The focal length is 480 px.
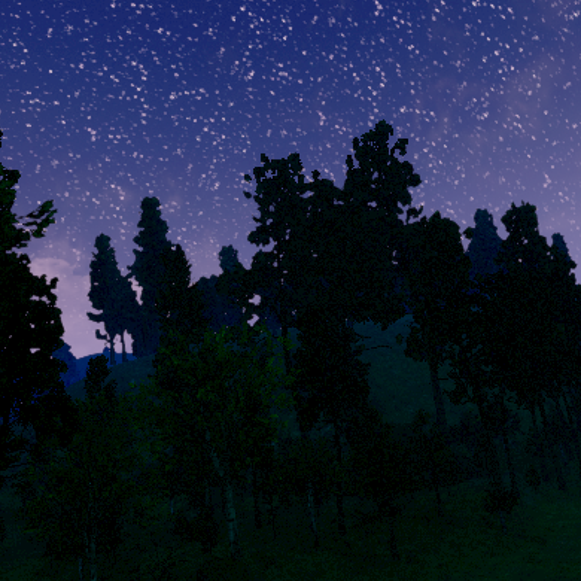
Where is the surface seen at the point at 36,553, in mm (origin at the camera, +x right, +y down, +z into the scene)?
(-33678, 34864, 64914)

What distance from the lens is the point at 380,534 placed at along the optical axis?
5087 cm

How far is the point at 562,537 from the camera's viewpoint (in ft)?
155

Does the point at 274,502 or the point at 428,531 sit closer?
the point at 428,531

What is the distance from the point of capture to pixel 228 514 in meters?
43.0

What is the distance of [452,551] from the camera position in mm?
45904

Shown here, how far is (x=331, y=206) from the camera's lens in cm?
7707

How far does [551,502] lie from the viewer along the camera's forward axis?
57596 mm

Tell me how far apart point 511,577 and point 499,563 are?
11.3 ft

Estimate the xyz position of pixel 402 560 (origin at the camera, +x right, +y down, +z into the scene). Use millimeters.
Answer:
(10661, 25323, 45026)

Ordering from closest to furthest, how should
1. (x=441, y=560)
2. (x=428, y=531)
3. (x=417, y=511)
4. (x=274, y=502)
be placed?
(x=441, y=560) → (x=428, y=531) → (x=417, y=511) → (x=274, y=502)

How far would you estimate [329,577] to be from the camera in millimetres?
42631

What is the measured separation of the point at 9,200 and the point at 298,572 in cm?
4102

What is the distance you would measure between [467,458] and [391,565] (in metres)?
33.8

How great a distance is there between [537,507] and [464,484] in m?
11.0

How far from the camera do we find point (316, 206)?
75.6m

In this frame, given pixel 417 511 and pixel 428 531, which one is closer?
pixel 428 531

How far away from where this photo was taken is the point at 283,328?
239 ft

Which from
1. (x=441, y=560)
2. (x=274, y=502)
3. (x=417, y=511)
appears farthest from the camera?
(x=274, y=502)

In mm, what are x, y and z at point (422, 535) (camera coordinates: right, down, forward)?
(13847, 25455, 49861)

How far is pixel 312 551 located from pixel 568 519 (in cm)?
2867

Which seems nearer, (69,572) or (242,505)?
(69,572)

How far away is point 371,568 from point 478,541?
39.4 feet
